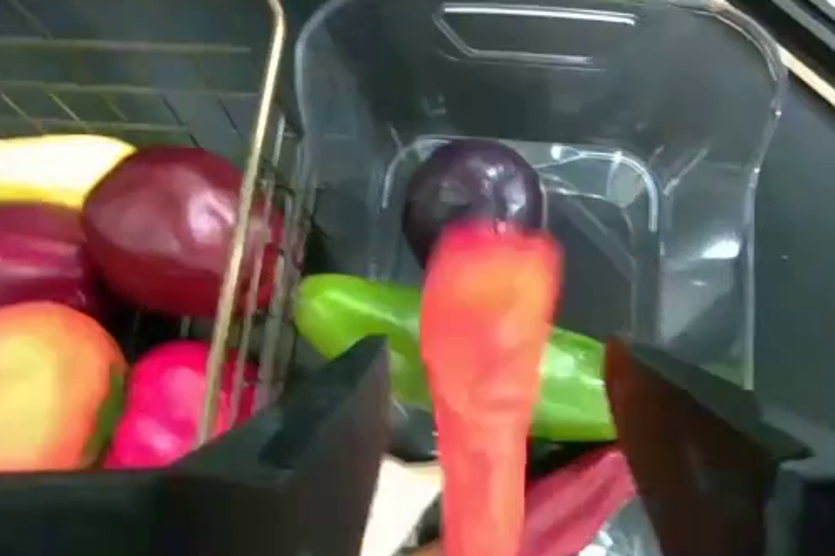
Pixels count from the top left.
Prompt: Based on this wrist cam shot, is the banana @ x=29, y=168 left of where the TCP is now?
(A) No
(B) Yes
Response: (B)

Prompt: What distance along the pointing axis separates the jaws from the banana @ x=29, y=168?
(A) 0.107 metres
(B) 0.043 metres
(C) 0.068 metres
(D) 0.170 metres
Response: (D)

